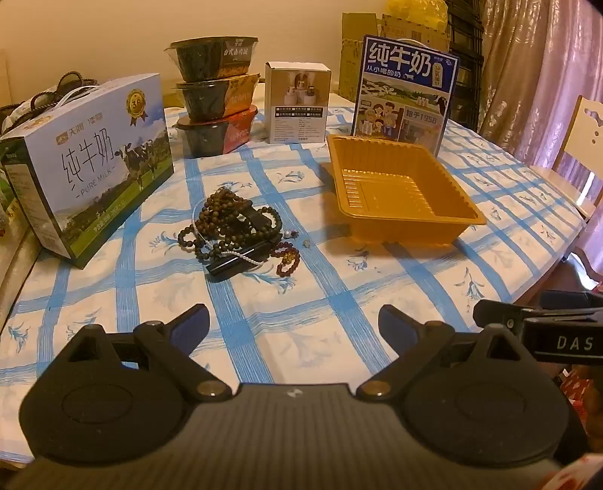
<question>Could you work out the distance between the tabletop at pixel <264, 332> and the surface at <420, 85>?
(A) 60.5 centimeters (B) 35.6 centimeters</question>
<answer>(A)</answer>
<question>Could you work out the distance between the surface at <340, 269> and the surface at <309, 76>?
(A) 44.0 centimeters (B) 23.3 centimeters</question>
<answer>(A)</answer>
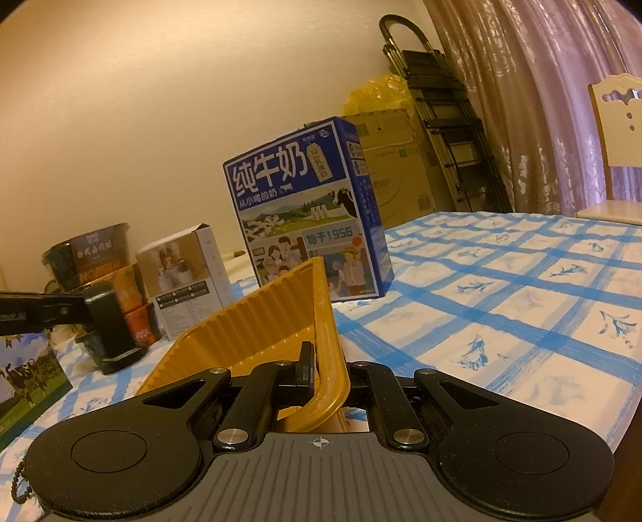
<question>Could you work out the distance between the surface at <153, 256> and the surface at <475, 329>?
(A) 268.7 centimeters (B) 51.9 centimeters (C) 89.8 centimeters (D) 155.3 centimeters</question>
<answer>(B)</answer>
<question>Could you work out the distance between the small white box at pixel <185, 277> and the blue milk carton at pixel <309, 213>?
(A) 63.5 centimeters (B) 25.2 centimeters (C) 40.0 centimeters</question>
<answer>(B)</answer>
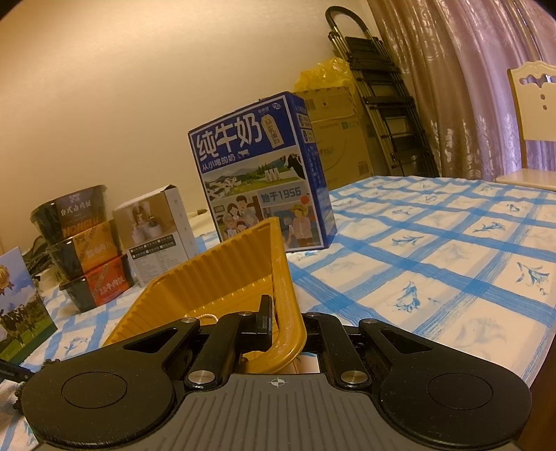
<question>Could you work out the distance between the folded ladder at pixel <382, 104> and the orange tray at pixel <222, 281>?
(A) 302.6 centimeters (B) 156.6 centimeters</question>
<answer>(B)</answer>
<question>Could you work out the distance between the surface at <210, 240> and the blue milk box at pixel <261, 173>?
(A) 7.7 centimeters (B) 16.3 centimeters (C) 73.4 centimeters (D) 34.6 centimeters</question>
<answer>(D)</answer>
